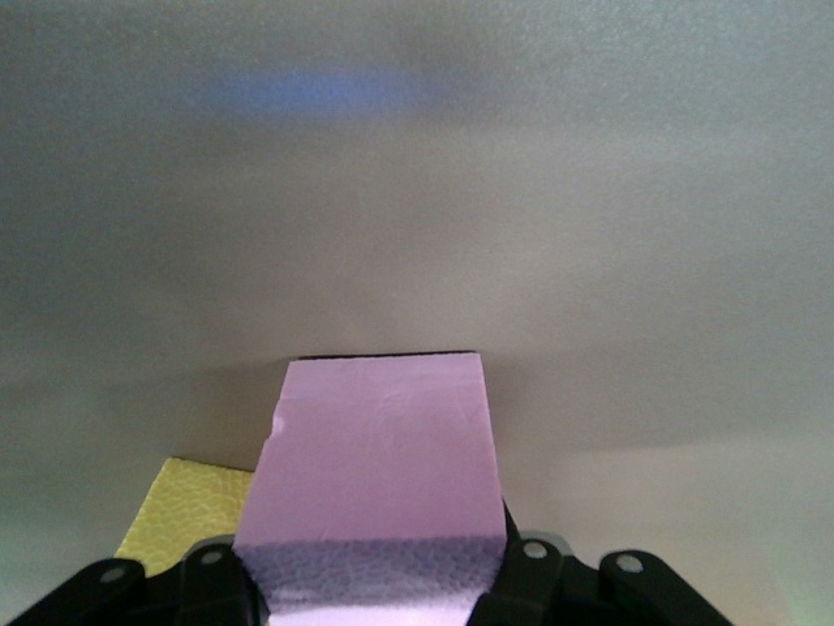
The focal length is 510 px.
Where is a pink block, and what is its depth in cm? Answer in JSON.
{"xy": [374, 509], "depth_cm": 11.2}
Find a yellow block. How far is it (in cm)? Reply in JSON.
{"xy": [196, 501], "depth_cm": 16.9}
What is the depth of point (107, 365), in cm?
16.3
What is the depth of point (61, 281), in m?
0.147
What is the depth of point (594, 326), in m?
0.154
